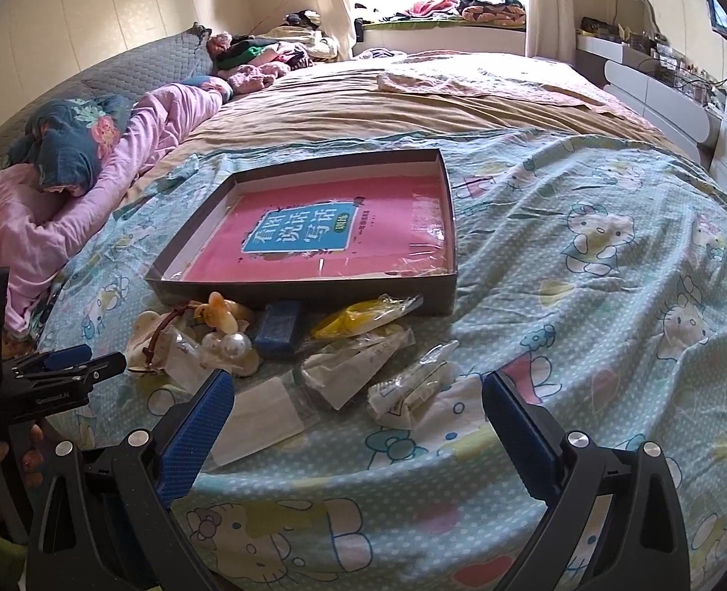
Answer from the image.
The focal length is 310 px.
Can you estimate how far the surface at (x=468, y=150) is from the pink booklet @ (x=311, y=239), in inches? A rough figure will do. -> Roughly 11in.
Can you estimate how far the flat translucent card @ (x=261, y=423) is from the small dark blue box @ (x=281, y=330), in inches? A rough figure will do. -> Roughly 3in.
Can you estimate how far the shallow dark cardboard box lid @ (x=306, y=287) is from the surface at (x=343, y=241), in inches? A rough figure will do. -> Roughly 4in.
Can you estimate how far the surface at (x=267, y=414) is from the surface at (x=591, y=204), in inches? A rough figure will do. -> Roughly 15in.
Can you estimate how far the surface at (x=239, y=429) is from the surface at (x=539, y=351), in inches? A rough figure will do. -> Roughly 8in.
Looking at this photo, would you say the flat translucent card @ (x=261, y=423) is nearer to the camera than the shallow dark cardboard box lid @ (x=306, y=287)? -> Yes.
